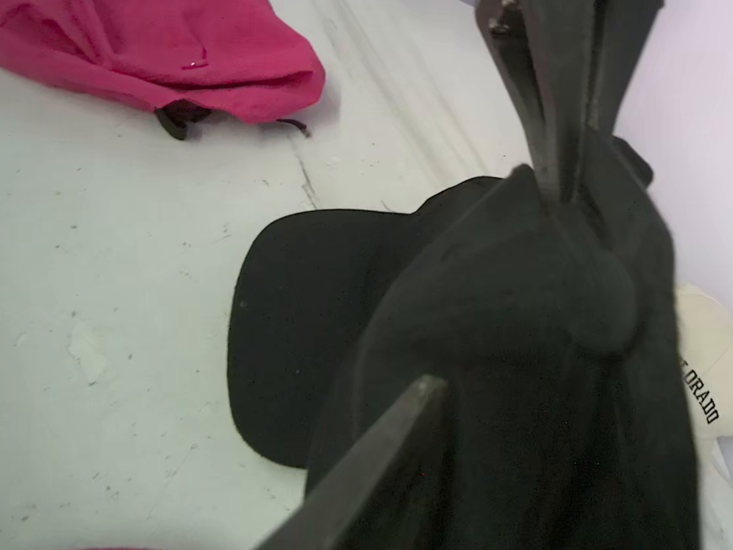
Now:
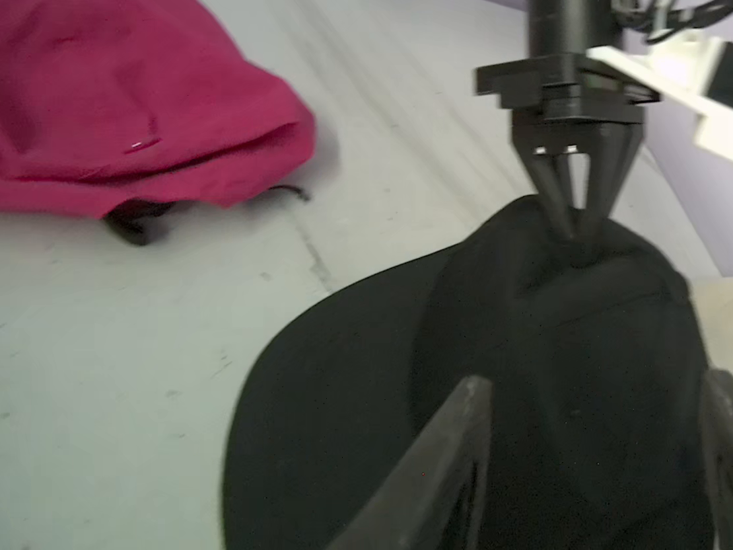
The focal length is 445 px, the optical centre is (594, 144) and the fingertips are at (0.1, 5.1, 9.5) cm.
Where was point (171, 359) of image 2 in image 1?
[188, 221]
